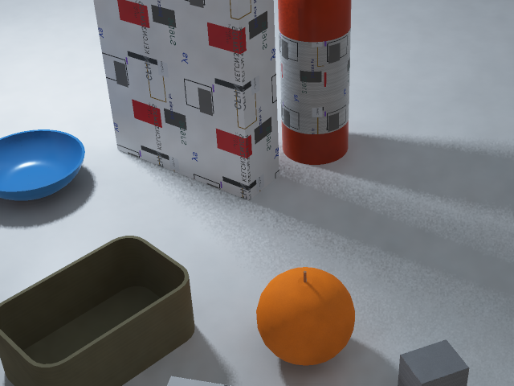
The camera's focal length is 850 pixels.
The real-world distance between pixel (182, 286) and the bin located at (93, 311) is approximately 11.1 centimeters.
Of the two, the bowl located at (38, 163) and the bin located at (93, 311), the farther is the bowl.
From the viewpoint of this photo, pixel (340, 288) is 69.1 centimeters away.
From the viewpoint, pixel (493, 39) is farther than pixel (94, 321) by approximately 43.2 centimeters.
